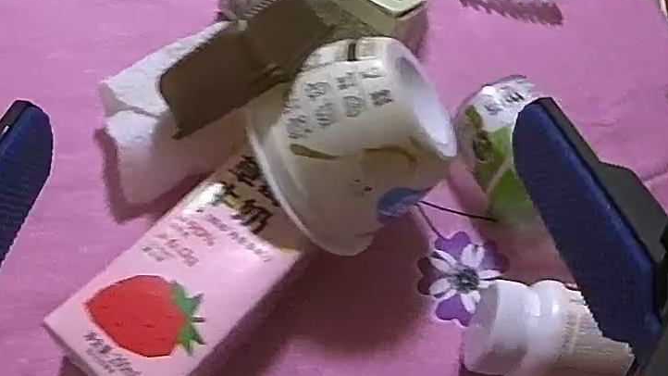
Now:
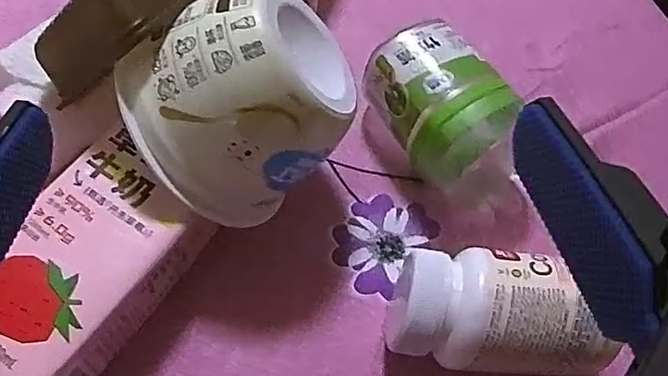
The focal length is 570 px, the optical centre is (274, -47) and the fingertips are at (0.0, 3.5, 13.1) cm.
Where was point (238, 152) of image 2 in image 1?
[359, 187]
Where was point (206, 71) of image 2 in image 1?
[337, 114]
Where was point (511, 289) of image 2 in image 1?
[580, 315]
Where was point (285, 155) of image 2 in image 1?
[396, 191]
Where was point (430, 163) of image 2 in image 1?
[510, 205]
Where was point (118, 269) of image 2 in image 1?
[239, 290]
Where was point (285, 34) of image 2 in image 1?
[405, 84]
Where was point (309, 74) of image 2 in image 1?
[424, 121]
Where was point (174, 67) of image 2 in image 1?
[306, 108]
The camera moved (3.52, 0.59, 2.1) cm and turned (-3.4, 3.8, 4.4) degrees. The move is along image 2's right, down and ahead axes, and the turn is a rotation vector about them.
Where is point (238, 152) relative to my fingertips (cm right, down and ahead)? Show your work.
Same point in image 1: (359, 187)
Lens distortion: too large to triangulate
Depth by eye: about 17.6 cm
Right of the camera: about -1.2 cm
Down from the camera: about 6.4 cm
From the fingertips = (right, down, depth) - fingertips = (-1.2, 6.4, 17.6) - (0.0, 3.5, 13.1) = (-1.2, 2.9, 4.5) cm
Between the fingers? no
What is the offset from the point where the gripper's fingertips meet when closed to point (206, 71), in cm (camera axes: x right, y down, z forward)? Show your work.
Same point in image 1: (337, 114)
Lens distortion: small
Without the rotation = (337, 114) rotated by (3.4, -3.8, -4.4) degrees = (309, 74)
Disparity in x = 309 - 206 = 103 px
Pixels from centre = 309 - 274 = 35 px
Depth = (focal length * move right - pixels from centre * move ahead) / disparity = (570 * 3.52 - 35 * 2.1) / 103 = (2006.4 - 73.5) / 103 = 1932.9 / 103 = 18.8 cm
Right of the camera = (x - centre x) * depth / focal length = (206 - 274) * 18.8 / 570 = -2.2 cm
Down from the camera = (y - centre y) * depth / focal length = (71 - (-47)) * 18.8 / 570 = 3.9 cm
From the fingertips = (right, down, depth) - fingertips = (-2.2, 3.9, 18.8) - (0.0, 3.5, 13.1) = (-2.2, 0.4, 5.7) cm
Between the fingers? no
